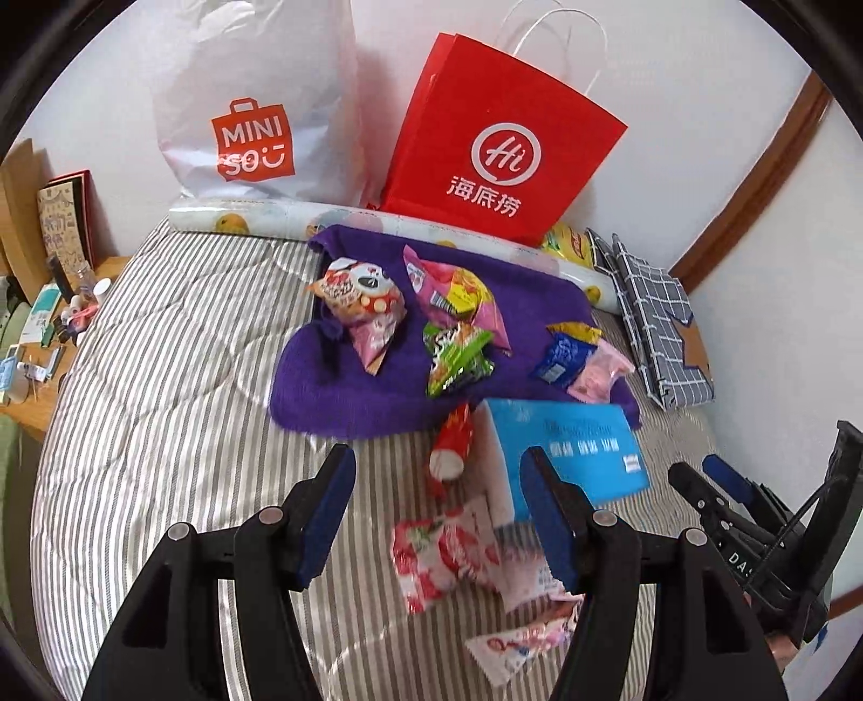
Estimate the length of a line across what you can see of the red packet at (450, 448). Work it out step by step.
Actual size ≈ 2.3 cm
Edges: (433, 444), (468, 454)
Size in the image = √((468 - 433)² + (454 - 444)²) = 36 px
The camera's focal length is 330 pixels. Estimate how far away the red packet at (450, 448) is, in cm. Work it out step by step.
Depth = focal length × actual size / size in the image = 330 × 2.3 / 36 = 21.1 cm
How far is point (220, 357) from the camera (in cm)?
22.9
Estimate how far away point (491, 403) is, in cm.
22.9
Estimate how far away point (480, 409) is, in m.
0.232
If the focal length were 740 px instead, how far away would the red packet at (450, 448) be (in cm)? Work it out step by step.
Depth = focal length × actual size / size in the image = 740 × 2.3 / 36 = 47.3 cm
